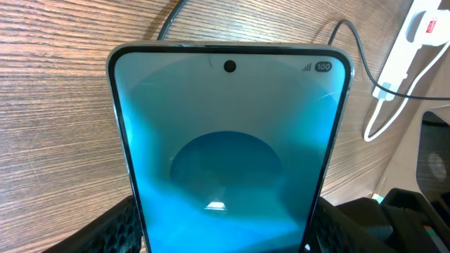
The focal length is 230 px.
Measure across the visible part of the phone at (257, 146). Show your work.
Actual size ≈ 7.0 cm
Opposite edges: (123, 147), (331, 146)
Size in pixels = sqrt((331 - 123)^2 + (147 - 146)^2) = 208 px
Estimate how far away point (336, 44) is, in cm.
29.0
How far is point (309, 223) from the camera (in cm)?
9.2
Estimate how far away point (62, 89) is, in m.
0.135
